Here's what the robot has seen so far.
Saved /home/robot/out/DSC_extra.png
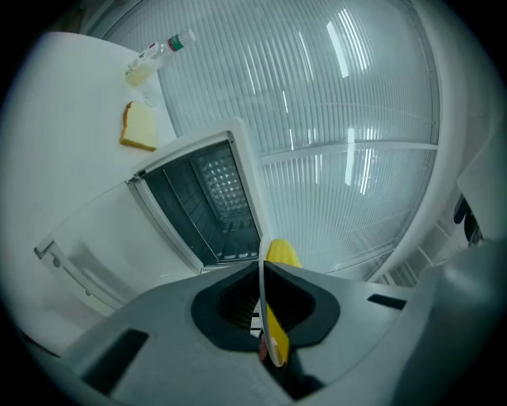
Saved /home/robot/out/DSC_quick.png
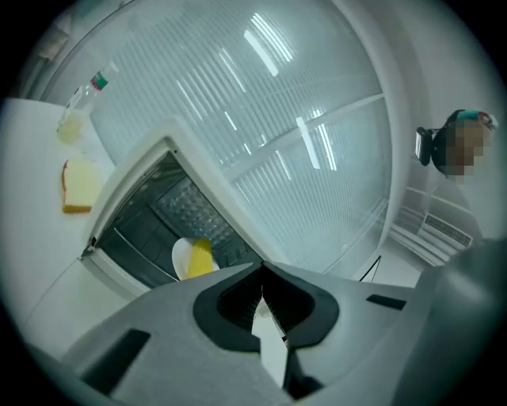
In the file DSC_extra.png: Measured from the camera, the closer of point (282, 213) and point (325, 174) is point (325, 174).
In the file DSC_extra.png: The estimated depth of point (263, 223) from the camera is 21 cm.
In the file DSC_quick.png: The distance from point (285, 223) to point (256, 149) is 34 cm.
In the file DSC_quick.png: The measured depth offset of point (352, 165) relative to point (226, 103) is 26 cm.
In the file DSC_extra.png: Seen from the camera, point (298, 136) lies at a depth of 38 cm.
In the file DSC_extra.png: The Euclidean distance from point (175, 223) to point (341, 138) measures 62 cm.
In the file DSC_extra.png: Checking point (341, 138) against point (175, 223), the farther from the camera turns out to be point (341, 138).
